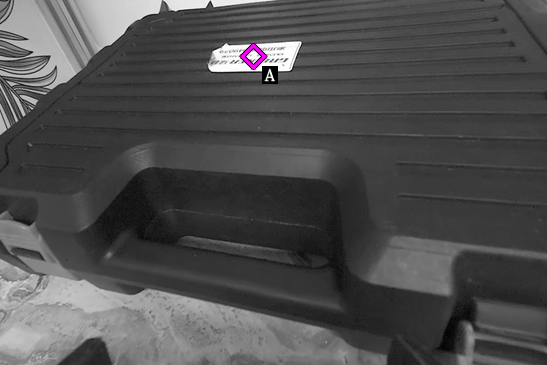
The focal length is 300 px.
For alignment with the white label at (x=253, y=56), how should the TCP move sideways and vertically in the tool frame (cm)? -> right 0.3, up 7.1
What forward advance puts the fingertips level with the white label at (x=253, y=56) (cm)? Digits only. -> 16.4
